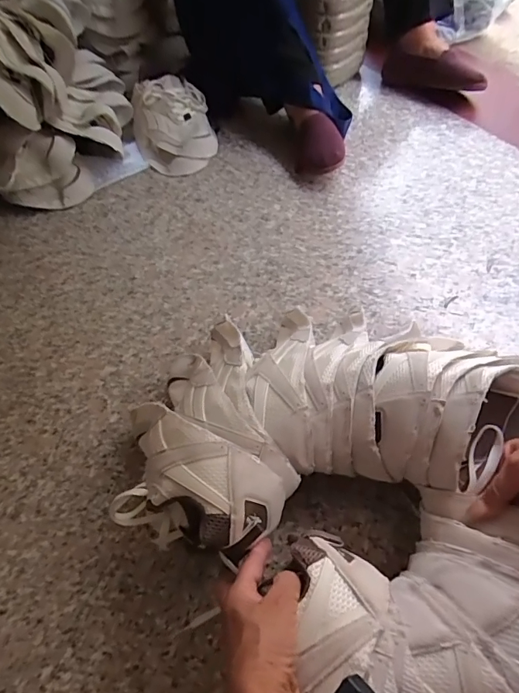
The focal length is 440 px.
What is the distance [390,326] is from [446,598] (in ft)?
1.26

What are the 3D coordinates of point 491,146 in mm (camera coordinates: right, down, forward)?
(466, -400, 883)

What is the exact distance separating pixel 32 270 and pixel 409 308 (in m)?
0.64

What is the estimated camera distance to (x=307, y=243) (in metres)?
0.76

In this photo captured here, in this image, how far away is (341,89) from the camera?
3.290ft

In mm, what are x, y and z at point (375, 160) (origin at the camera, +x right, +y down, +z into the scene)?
(229, -367, 871)

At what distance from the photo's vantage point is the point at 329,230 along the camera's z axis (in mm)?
773

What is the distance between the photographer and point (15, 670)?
45.5 centimetres

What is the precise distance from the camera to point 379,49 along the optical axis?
1.03 meters

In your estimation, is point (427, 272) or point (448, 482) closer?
point (448, 482)

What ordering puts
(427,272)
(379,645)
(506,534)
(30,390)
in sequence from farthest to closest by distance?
1. (427,272)
2. (30,390)
3. (506,534)
4. (379,645)

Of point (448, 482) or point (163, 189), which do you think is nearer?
point (448, 482)

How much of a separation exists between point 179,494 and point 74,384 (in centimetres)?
31.6

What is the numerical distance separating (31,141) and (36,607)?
756 mm

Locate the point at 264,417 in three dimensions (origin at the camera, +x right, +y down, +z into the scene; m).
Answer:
(0.005, 0.073, 0.451)

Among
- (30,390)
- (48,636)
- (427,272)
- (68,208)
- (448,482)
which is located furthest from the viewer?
(68,208)

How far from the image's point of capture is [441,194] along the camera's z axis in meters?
0.81

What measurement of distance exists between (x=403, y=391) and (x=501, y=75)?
1.01m

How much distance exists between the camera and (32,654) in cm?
46.1

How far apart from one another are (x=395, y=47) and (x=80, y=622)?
122.4 centimetres

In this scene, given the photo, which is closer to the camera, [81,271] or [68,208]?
[81,271]

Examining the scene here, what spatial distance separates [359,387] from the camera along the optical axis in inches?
17.77

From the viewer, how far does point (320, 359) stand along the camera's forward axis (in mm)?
491
